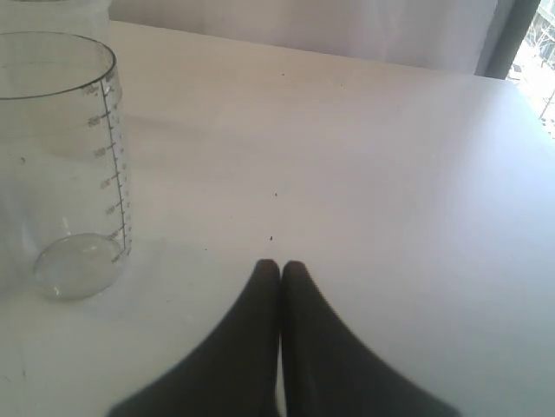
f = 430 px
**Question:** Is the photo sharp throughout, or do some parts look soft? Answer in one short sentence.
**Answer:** Some parts look soft, including the dark gripper fingers at the bottom.

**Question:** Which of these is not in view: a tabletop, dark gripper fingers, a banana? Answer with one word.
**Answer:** Banana

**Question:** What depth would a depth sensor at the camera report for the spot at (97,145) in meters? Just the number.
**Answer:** 0.215

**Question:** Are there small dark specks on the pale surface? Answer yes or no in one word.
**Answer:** Yes

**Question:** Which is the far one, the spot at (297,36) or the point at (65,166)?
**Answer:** spot at (297,36)

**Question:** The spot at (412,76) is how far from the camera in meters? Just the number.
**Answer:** 0.619

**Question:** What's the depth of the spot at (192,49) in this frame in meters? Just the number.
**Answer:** 0.627

